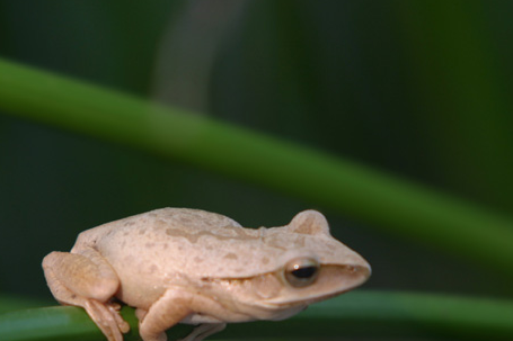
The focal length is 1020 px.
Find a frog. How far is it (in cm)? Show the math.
Pixel: (198, 272)
Opposite edges: (47, 281), (368, 263)
Apparent span = sqrt((368 - 47)^2 + (281 - 263)^2) = 322 px
Actual span ≈ 4.8 cm
Depth = focal length * actual span / apparent span = 1020 * 4.8 / 322 = 15.2 cm
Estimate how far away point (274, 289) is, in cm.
15.0
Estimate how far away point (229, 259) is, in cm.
15.4
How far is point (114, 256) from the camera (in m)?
0.156
